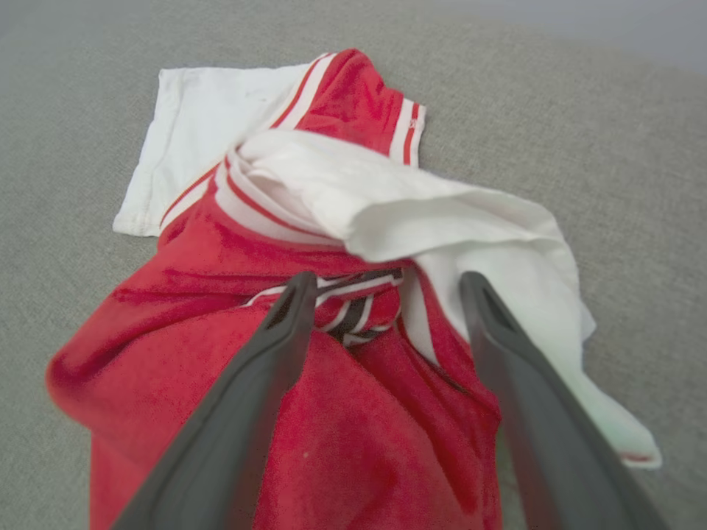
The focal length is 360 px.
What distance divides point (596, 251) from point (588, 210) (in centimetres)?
2.2

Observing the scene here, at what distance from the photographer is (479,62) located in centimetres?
22.1

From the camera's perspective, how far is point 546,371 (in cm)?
7.1

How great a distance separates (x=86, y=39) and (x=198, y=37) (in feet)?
0.400

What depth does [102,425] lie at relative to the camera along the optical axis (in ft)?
0.470

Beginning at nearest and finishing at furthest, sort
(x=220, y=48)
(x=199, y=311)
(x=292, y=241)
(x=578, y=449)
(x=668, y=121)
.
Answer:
(x=578, y=449), (x=292, y=241), (x=199, y=311), (x=668, y=121), (x=220, y=48)

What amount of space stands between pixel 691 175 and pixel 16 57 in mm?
538

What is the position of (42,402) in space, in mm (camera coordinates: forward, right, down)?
(198, -164, 73)

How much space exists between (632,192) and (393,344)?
139mm

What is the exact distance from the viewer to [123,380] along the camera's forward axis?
0.147 meters

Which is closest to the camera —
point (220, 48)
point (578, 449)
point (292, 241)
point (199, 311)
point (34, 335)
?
point (578, 449)

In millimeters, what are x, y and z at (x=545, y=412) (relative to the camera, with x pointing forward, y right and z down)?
(66, 37, 28)

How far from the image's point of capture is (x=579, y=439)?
5.9 cm

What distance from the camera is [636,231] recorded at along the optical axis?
0.156 m

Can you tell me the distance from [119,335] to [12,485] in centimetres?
12.6

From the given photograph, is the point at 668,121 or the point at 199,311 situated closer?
the point at 199,311

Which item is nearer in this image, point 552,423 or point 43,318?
point 552,423

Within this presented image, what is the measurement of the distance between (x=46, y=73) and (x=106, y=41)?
0.191 ft

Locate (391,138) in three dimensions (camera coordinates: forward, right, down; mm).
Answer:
(205, 22, -73)

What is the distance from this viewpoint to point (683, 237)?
15.0cm

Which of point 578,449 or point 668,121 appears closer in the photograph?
point 578,449

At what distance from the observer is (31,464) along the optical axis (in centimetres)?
19.0

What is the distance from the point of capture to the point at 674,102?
0.182 m
